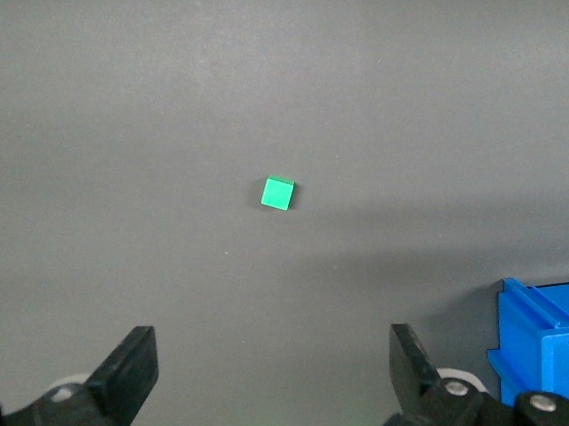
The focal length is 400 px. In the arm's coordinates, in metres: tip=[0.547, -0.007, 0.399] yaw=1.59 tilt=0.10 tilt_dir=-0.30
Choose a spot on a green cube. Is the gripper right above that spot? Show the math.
Green cube: at (279, 188)
Where the gripper would land: (301, 192)
Gap right in the image ≈ -0.028 m
Gap up in the image ≈ 0.011 m
Image right, in the arm's axes = (cos(yaw), sin(yaw)) = (cos(1.59), sin(1.59)) = (-0.019, 1.000)
Image up, in the arm's axes = (-sin(yaw), cos(yaw)) = (-1.000, -0.019)
Move = gap right × image right + gap up × image up = -0.028 × (-0.019, 1.000) + 0.011 × (-1.000, -0.019) = (-0.010, -0.028) m
New position = tip + move = (0.547, -0.007) + (-0.010, -0.028) = (0.537, -0.035) m
Distance to move = √((-0.010)² + (-0.028)²) = 0.030 m
Lined up (within 0.02 m)? 0.030 ≥ 0.02, so no
